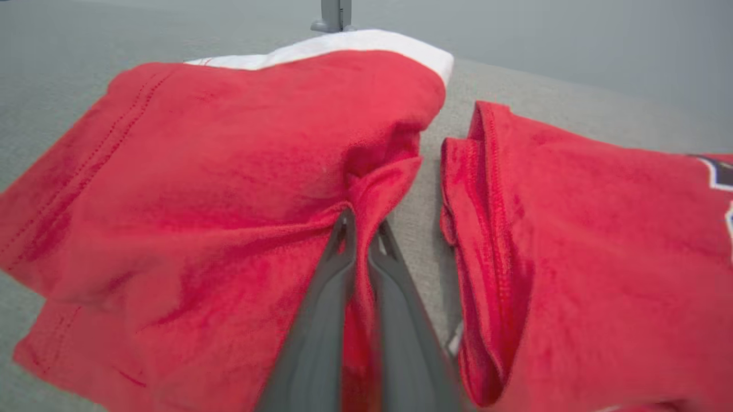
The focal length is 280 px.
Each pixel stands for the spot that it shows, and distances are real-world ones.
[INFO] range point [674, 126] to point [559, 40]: 0.311 metres.
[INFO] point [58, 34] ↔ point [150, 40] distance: 0.096 metres.
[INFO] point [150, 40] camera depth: 0.237 metres.
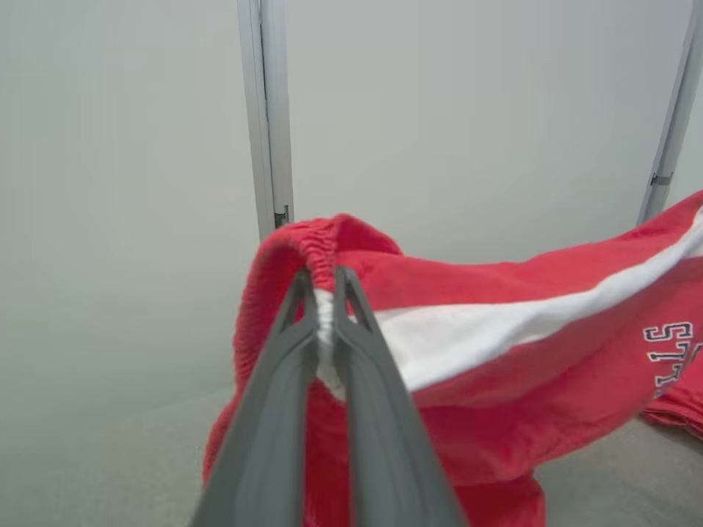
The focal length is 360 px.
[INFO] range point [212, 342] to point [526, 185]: 0.772 metres.
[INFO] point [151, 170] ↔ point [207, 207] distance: 0.100 metres.
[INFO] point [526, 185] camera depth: 0.851 metres.
